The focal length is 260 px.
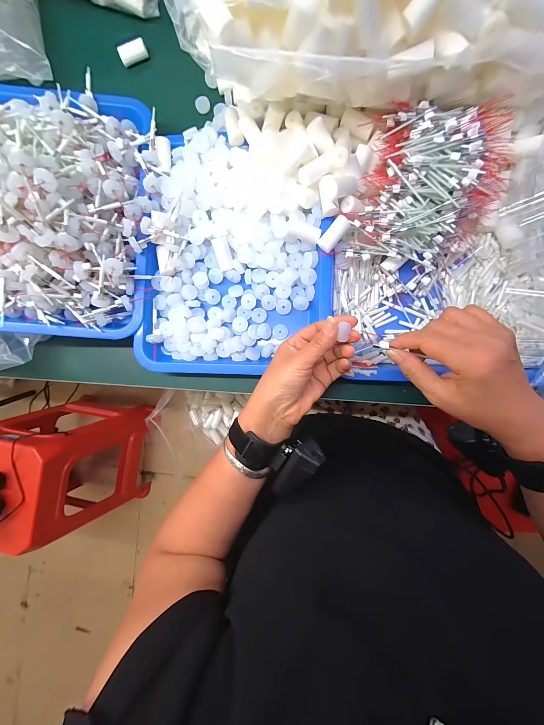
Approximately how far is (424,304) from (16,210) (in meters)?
0.478

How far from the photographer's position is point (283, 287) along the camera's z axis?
350 millimetres

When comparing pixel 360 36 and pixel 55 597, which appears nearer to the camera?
pixel 360 36

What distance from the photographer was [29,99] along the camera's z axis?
1.114 feet

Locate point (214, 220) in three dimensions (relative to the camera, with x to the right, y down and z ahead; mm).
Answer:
(-78, -193, 354)

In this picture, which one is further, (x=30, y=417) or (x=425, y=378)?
(x=30, y=417)

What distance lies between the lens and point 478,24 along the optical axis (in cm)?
23.0

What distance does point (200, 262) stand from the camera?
372 mm

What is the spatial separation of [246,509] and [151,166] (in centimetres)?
45.3

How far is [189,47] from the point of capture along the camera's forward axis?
25.1 centimetres

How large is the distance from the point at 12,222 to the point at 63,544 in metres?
1.616

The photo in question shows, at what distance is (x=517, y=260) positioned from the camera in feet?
1.009

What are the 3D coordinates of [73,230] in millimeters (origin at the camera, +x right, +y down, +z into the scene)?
(-229, -153, 302)

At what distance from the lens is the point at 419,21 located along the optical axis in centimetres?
23.0

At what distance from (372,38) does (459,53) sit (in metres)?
0.086

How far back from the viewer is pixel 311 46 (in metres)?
0.236

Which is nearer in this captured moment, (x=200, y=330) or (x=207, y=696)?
(x=207, y=696)

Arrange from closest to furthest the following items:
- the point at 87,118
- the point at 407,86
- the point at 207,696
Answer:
the point at 207,696
the point at 407,86
the point at 87,118

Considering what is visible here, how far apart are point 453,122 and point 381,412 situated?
0.455 m

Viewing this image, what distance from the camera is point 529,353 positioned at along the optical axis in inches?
12.45

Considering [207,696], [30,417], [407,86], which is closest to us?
[207,696]

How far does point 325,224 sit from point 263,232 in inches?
3.16

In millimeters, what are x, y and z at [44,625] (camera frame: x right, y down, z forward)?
(-1086, 1256, 1250)
